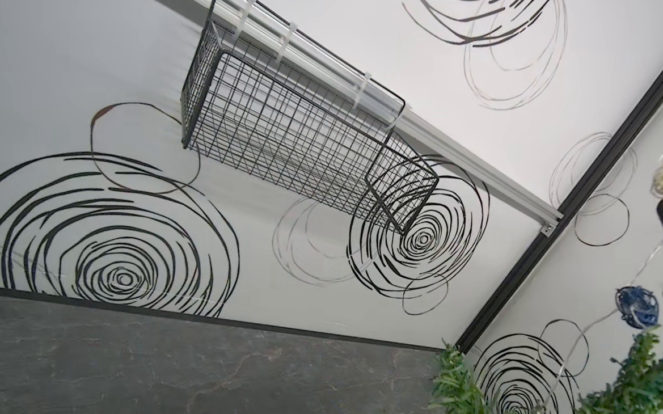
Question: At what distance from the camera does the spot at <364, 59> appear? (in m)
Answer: ~0.566m

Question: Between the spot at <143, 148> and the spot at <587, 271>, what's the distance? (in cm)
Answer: ~84.6cm

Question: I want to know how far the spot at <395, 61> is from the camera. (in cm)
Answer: ~57.7cm

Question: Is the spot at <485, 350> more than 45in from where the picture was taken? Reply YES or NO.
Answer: NO

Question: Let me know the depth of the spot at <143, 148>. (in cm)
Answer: ~56.5cm

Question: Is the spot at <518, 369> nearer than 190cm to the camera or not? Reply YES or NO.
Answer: YES

